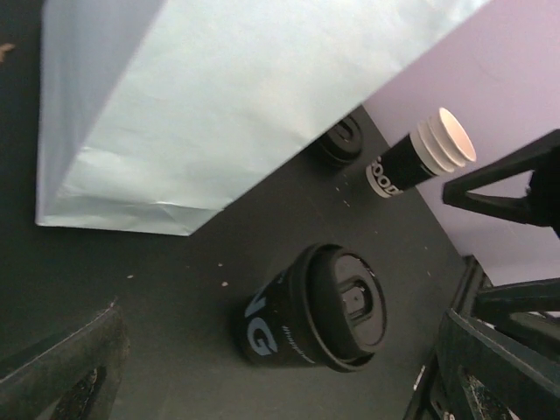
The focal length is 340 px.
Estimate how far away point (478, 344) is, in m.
0.08
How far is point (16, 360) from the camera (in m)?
0.07
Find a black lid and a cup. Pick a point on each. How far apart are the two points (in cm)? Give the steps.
Black lid: at (345, 295), depth ≈ 22.2 cm
Cup: at (319, 315), depth ≈ 21.0 cm
Gap in the image plane ≈ 2.0 cm
Depth gap = 22.2 - 21.0 = 1.2 cm
Total distance = √(gap in the image plane² + depth gap²) = √(2.0² + 1.2²) = 2.3 cm
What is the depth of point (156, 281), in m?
0.26
